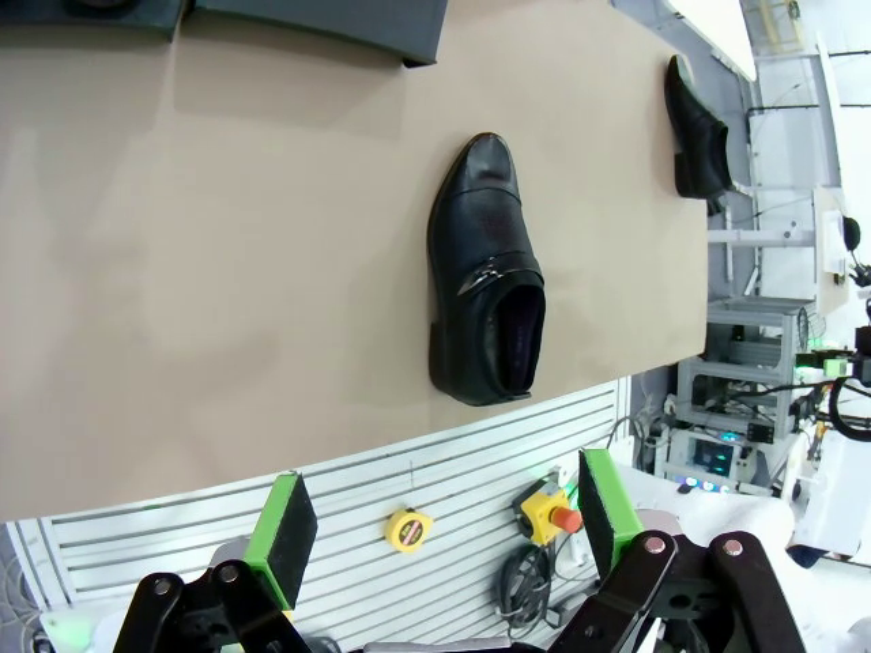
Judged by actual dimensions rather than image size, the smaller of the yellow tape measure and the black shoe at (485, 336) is the yellow tape measure.
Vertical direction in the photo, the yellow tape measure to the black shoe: up.
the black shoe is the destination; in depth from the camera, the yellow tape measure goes closer
